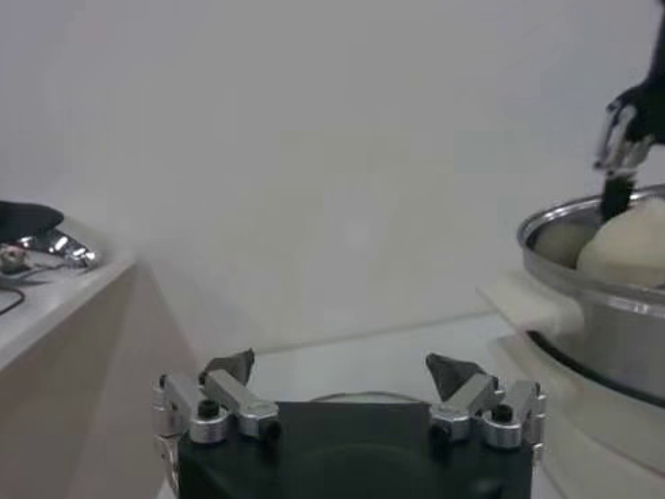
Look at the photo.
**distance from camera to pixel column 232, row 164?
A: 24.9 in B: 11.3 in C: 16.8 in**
A

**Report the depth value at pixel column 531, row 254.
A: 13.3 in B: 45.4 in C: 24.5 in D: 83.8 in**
A

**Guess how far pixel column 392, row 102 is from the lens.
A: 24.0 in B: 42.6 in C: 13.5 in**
A

